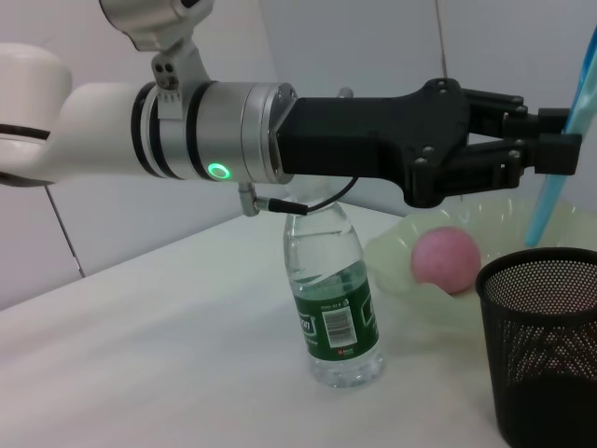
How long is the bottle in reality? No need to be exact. I'd guess 14 centimetres.
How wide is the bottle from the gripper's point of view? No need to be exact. Somewhere near 6 centimetres.
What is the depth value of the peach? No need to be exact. That's 52 centimetres.
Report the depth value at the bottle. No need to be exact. I'd say 42 centimetres.
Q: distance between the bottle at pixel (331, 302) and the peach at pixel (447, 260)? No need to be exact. Around 15 centimetres, point to point.
